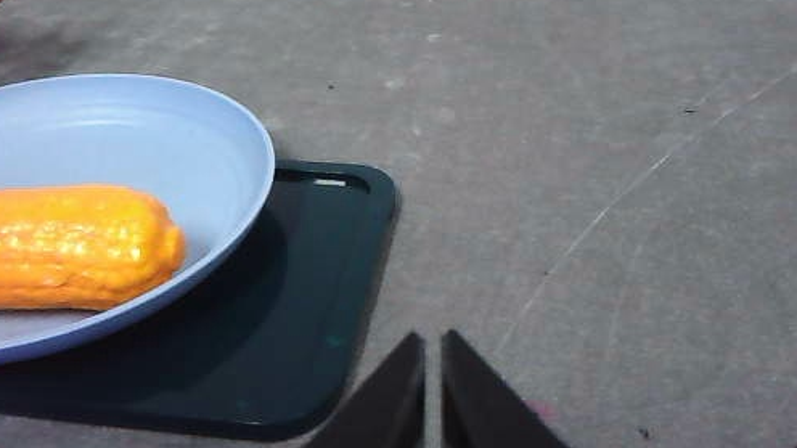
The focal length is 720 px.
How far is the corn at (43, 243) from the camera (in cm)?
26.8
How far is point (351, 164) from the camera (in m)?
0.37
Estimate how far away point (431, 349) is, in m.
0.28
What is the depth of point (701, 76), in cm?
48.3
